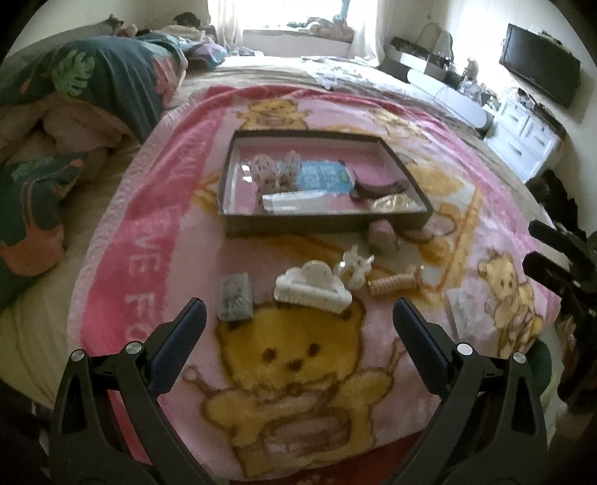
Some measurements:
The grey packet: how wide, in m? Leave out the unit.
0.032
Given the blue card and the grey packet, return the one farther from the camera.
blue card
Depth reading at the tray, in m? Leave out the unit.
0.284
